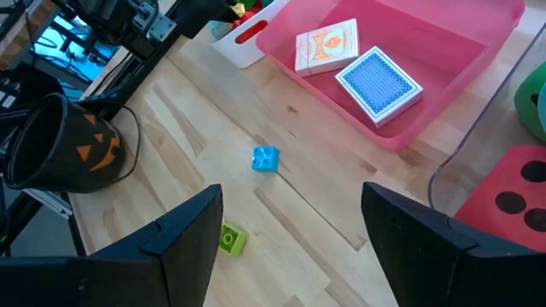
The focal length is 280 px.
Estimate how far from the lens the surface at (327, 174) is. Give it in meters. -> 0.358 m.
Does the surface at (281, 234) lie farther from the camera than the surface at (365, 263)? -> Yes.
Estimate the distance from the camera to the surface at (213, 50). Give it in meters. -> 0.547 m.
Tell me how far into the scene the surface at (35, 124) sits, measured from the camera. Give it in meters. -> 0.533 m.
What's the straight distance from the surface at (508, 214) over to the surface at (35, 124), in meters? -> 0.718 m.
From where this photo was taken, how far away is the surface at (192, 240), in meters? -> 0.074 m.
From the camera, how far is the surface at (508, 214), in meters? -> 0.199 m.
